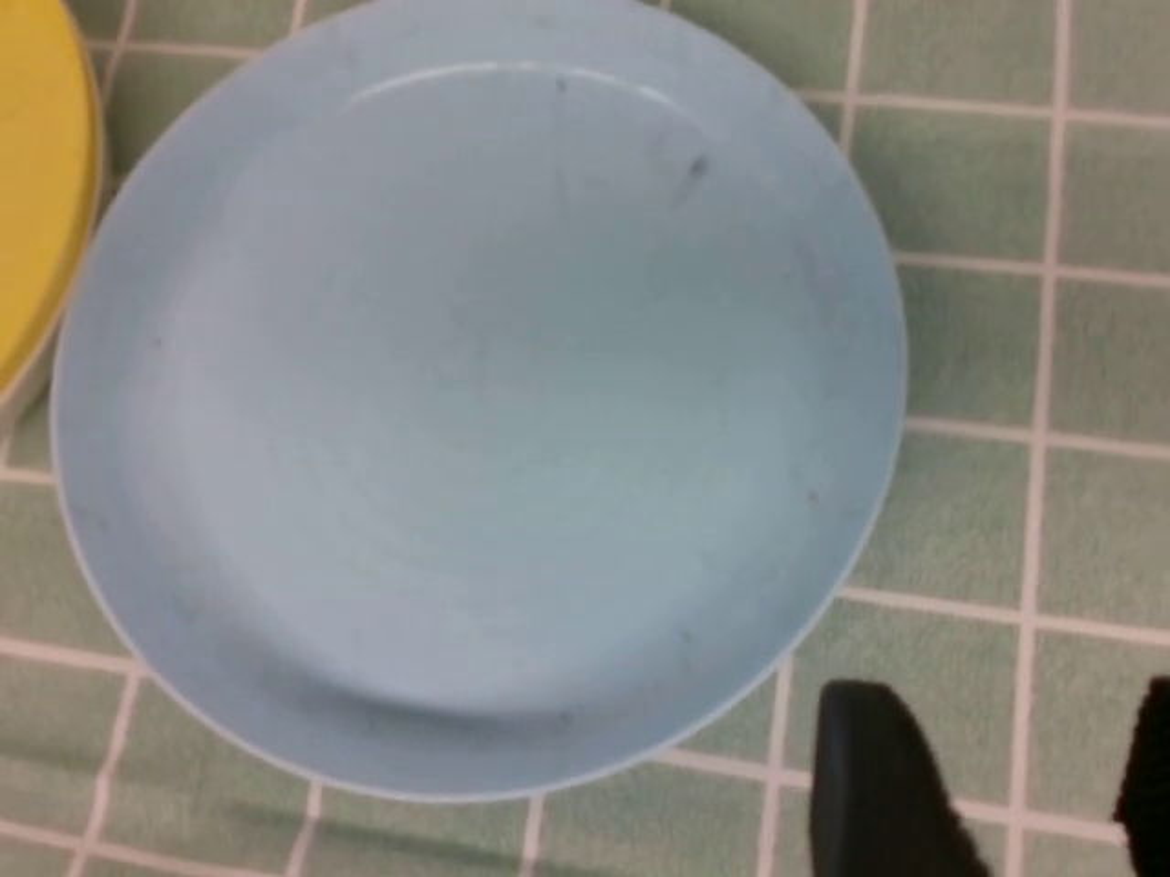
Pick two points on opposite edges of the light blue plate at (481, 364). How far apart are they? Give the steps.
Actual span ≈ 18.8 cm
Opposite edges: (53, 400), (902, 400)
Span in the image = 902 - 53 = 849 px
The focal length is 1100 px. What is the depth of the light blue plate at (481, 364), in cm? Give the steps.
Depth = focal length * actual span / span in the image = 1100 * 18.8 / 849 = 24.4 cm
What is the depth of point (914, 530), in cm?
24.1
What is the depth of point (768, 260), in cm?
25.8
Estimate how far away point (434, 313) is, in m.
0.266
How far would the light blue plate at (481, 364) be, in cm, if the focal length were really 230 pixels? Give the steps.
Depth = focal length * actual span / span in the image = 230 * 18.8 / 849 = 5.1 cm
